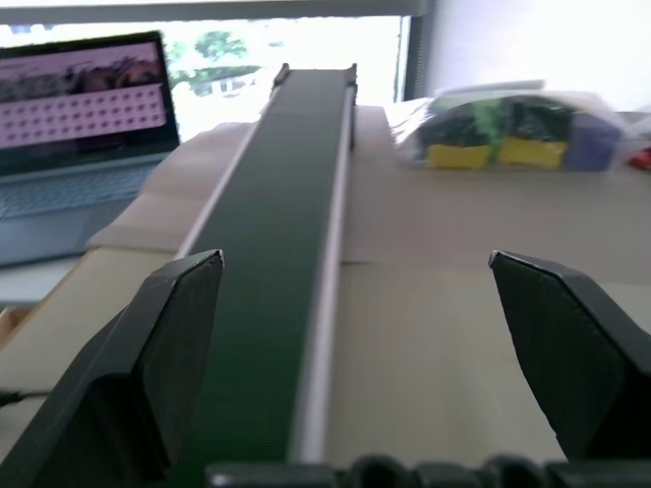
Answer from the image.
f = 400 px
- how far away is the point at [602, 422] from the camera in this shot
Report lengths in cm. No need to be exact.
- 6 cm.
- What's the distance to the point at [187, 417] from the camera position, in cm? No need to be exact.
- 8 cm.
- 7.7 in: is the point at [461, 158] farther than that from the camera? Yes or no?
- Yes.
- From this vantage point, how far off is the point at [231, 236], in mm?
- 247 mm.
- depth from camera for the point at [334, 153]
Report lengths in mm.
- 332 mm.
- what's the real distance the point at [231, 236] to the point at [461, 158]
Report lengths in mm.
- 284 mm.
